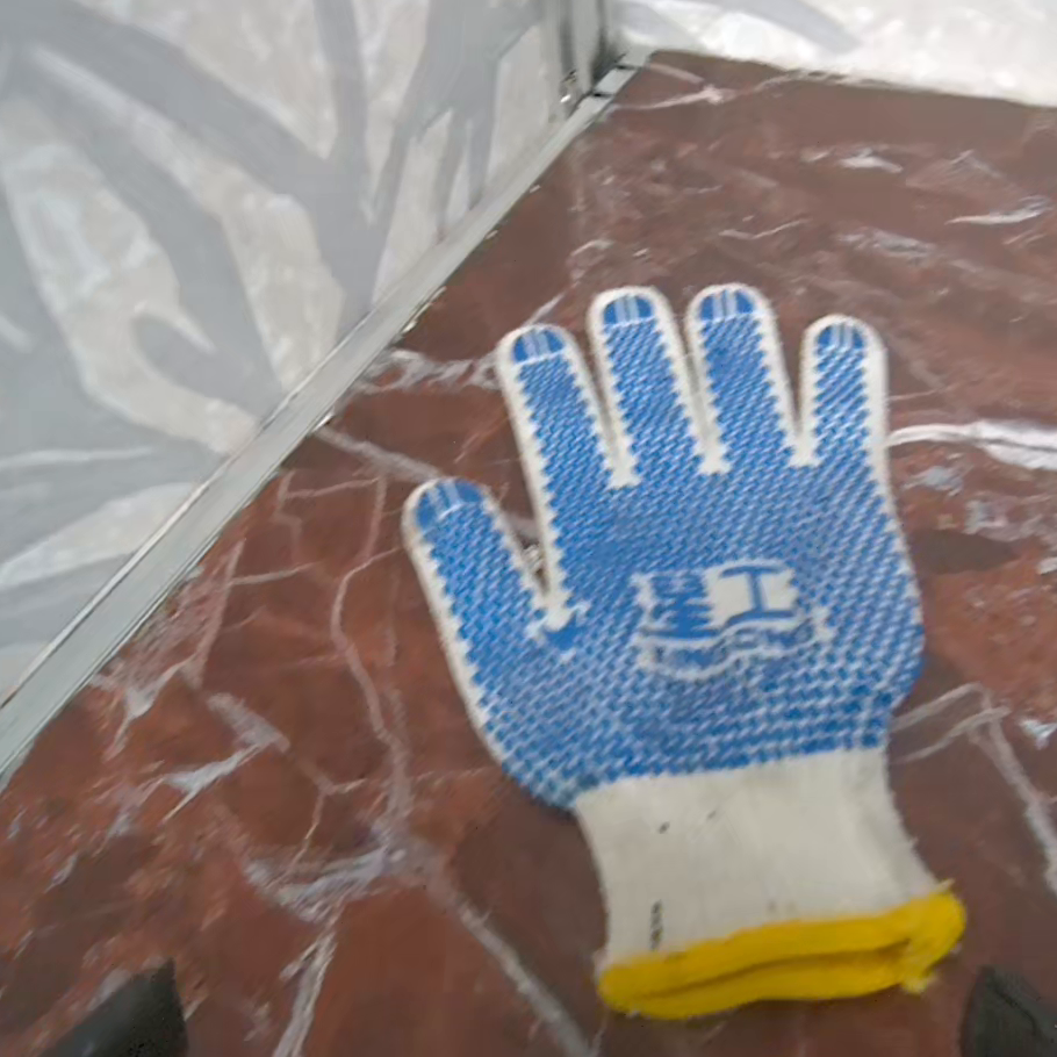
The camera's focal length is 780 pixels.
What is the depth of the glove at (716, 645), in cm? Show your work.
Actual size ≈ 12.0 cm
Edges: (458, 682), (920, 617)
Size in pixels = √((920 − 458)² + (682 − 617)²) = 467 px
Depth = focal length × actual size / size in pixels = 780 × 12.0 / 467 = 20.0 cm
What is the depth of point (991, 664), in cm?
20.1
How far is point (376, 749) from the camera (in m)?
0.206
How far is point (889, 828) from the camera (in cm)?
17.4
